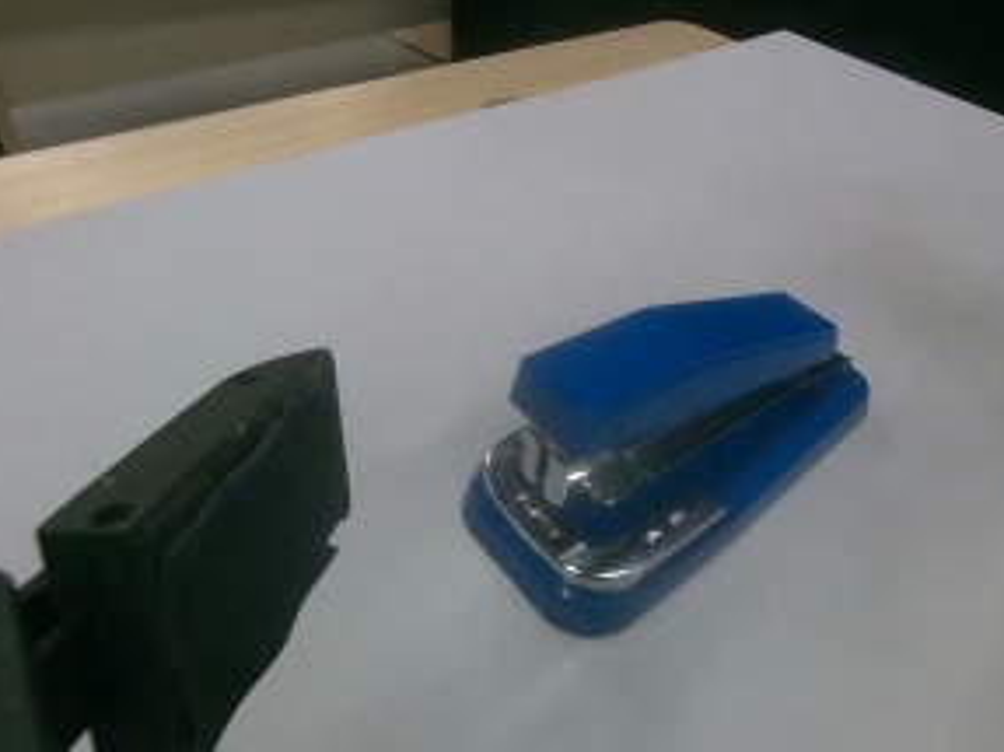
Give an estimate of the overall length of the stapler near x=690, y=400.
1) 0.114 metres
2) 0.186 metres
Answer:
1
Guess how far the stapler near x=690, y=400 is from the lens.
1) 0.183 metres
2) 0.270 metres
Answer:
1
